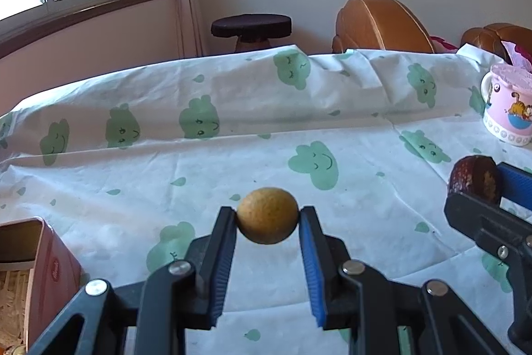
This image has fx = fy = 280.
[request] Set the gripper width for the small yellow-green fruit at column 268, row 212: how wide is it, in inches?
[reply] about 1.0 in
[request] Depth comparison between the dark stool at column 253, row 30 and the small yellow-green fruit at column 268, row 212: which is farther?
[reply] the dark stool
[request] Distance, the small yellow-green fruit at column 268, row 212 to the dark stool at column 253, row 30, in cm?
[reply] about 189.1 cm
